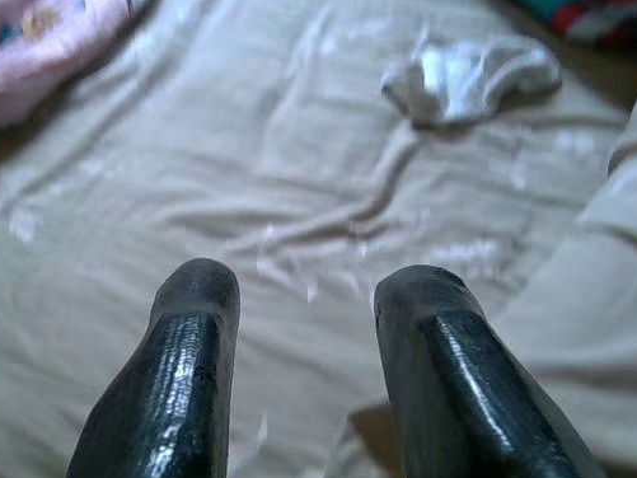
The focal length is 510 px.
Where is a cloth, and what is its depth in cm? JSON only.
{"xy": [469, 76], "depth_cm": 62.0}
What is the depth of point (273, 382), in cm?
40.2
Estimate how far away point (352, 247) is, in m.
0.493
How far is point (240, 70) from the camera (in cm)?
65.8
